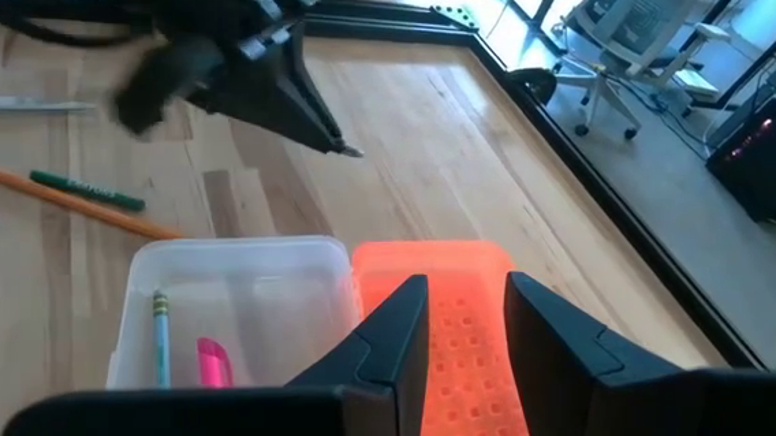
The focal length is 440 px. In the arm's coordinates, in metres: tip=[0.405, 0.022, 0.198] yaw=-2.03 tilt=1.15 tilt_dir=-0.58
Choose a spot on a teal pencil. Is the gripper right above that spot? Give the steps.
Teal pencil: pixel (159, 338)
Going straight down, the gripper lands: below the picture
Offset right in the picture ~ -0.124 m
Offset up in the picture ~ 0.069 m
Picture right, in the arm's axes = (cos(yaw), sin(yaw)) = (cos(-2.03), sin(-2.03)) = (-0.443, -0.896)
Picture up, in the arm's axes = (-sin(yaw), cos(yaw)) = (0.896, -0.443)
Move = offset right * picture right + offset up * picture up = -0.124 * (-0.443, -0.896) + 0.069 * (0.896, -0.443) = (0.117, 0.081) m
Target = tip + move = (0.405, 0.022) + (0.117, 0.081) = (0.522, 0.103) m
Distance to move = sqrt(0.117**2 + 0.081**2) = 0.142 m
Lined up (within 0.02 m)? 0.142 >= 0.02, so no
